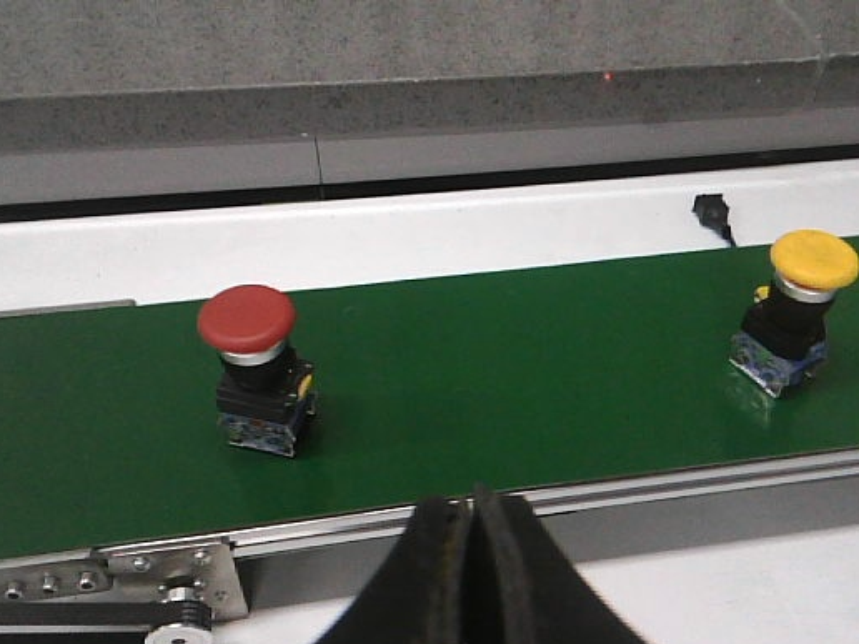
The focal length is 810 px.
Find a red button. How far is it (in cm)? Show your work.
Position in the image: (245, 320)
Opposite edges: (198, 319), (295, 319)
Apparent size = 295 − 198 = 97 px
Physical size ≈ 3.8 cm
Distance from the camera = focal length × physical size / apparent size = 810 × 3.8 / 97 = 31.7 cm
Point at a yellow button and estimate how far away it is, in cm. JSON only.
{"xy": [814, 258], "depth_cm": 36.2}
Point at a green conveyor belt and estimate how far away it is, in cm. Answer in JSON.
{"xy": [581, 373], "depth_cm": 41.2}
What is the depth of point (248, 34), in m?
0.593
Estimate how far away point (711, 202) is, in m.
0.616
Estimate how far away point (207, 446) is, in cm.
37.5
